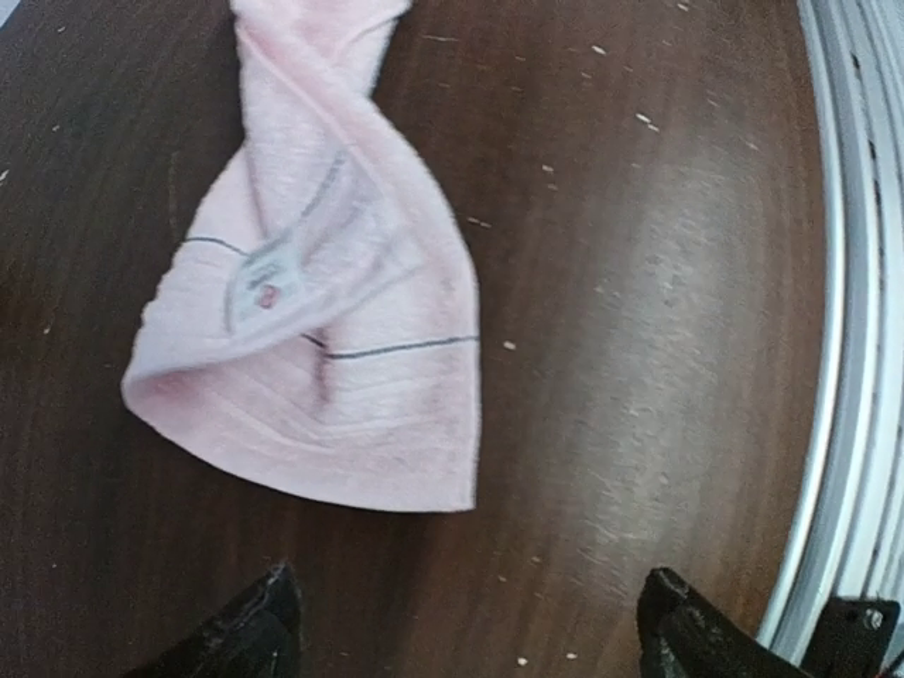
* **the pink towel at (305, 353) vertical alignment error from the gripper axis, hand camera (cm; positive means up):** 1.2
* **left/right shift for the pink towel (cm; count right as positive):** -6.5
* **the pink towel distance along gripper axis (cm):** 10.2
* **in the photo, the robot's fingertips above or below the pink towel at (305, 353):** below
